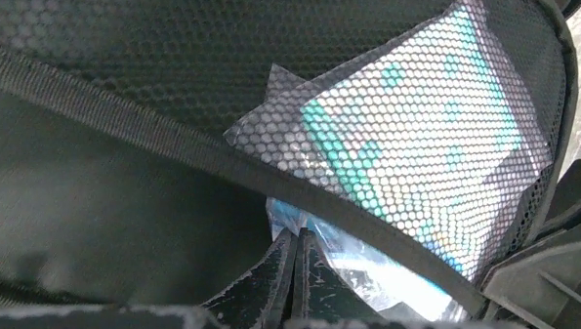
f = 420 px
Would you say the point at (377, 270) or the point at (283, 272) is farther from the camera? point at (377, 270)
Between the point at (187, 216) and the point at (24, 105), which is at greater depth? point at (187, 216)
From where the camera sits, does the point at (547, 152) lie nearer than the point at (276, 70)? no
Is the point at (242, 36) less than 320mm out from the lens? yes
